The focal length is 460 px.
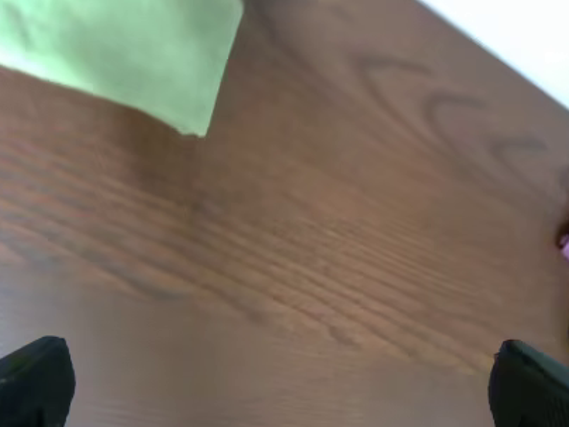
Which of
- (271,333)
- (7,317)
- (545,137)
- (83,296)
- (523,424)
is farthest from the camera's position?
(545,137)

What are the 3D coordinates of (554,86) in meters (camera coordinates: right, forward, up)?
(0.339, 0.573, 0.160)

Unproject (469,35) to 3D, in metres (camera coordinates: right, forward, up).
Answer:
(0.204, 0.499, 0.196)

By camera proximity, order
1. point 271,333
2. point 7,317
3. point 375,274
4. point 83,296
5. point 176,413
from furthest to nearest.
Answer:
point 375,274, point 271,333, point 176,413, point 83,296, point 7,317

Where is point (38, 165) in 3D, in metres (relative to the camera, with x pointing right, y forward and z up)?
(-0.157, 0.287, 0.031)

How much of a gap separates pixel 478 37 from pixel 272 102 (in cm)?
28.3

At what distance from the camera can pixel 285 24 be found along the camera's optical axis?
383 mm

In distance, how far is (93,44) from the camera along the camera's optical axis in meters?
0.273

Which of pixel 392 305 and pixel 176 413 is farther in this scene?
pixel 392 305

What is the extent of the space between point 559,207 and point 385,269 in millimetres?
293

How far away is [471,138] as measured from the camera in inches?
19.44

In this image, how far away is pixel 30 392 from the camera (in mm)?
82

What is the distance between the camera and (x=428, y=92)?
46.4 centimetres

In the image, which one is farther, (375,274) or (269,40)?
(375,274)

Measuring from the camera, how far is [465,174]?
48.7 centimetres

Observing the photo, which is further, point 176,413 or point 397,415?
point 397,415

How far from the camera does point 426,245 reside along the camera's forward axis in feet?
1.493

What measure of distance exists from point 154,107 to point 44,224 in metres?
0.103

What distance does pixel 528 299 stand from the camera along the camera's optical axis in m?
0.534

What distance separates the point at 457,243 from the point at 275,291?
21.7 cm

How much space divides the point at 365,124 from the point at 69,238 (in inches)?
10.55

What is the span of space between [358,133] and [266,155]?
0.321 ft

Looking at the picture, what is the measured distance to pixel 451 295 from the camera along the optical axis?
0.471 meters
